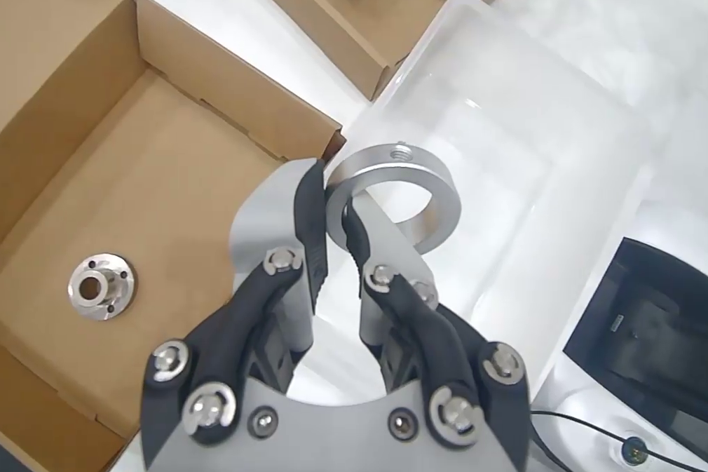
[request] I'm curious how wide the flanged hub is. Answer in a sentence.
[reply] The real-world width of the flanged hub is close to 5.4 cm.
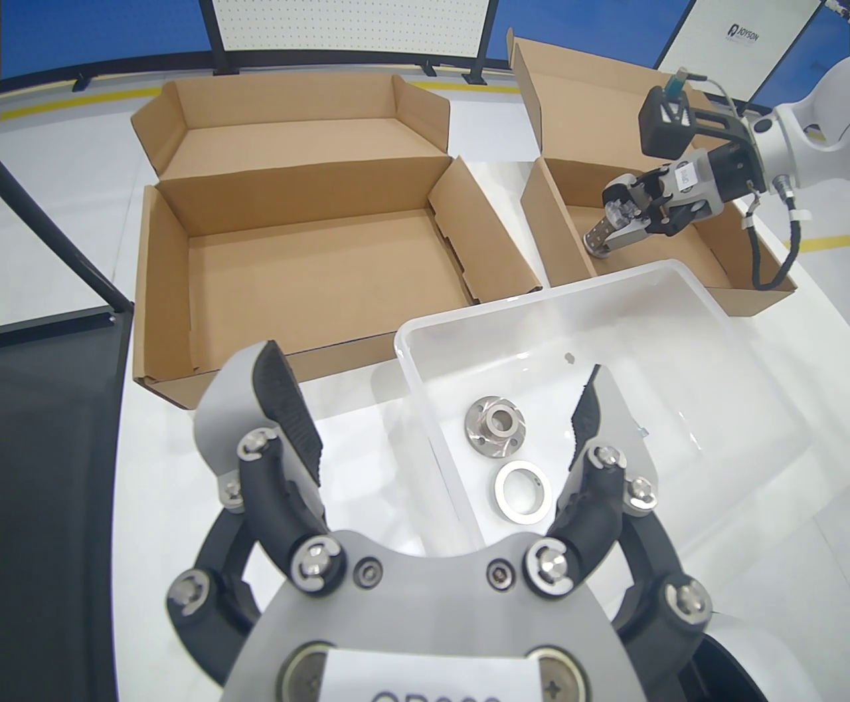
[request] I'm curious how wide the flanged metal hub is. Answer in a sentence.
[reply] The real-world width of the flanged metal hub is close to 5.5 cm.
